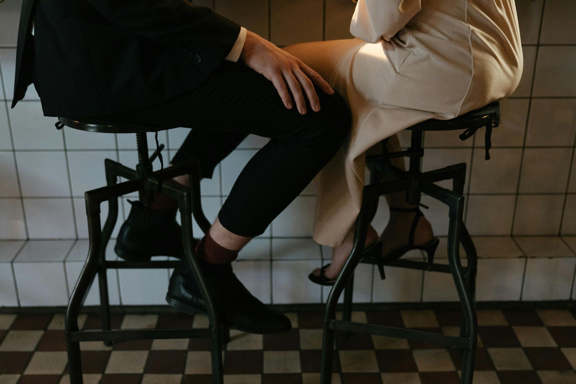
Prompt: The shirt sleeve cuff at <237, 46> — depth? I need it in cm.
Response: About 180.2 centimetres from the camera.

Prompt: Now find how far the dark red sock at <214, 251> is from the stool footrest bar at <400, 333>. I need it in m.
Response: About 0.506 metres, straight-line.

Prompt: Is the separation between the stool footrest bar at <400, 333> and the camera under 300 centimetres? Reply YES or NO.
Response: YES

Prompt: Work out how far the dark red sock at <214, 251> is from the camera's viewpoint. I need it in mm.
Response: I'd estimate 2006 millimetres.

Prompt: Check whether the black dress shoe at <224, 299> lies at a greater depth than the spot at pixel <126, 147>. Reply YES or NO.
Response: NO

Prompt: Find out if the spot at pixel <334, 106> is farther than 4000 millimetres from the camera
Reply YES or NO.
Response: NO

